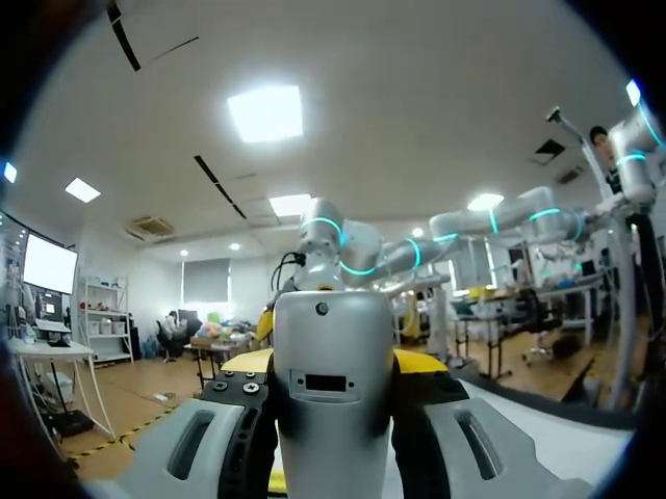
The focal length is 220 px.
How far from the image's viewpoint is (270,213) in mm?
3495

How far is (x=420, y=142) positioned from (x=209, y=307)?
16.921ft

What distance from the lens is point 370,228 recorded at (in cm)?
54.9

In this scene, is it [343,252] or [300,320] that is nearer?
[300,320]

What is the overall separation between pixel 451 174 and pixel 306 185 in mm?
2071

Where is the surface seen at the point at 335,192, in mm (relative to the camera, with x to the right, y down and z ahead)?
(-36, -931, 3114)

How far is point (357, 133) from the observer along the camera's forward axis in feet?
6.476

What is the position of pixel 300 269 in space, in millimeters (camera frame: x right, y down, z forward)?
(-70, 24, 403)

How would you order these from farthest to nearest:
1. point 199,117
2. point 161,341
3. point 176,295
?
point 176,295 → point 161,341 → point 199,117

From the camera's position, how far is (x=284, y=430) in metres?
0.071

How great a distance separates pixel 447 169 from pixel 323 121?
6.159 feet

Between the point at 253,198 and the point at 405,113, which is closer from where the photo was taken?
the point at 405,113

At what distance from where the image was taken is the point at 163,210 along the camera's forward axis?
8.638 ft

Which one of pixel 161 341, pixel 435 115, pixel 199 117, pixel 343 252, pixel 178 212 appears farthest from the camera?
pixel 161 341

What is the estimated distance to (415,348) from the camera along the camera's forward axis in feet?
12.215

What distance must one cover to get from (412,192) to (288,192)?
190.1 cm

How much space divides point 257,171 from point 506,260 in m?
5.919

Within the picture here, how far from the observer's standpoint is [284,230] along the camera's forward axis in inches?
156.83

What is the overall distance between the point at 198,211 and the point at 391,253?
3.401 m

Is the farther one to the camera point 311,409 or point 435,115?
point 435,115

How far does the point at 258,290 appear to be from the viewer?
480.2 cm

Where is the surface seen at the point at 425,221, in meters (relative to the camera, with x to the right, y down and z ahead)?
(1.818, -0.731, 4.329)

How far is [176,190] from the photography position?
7.492ft
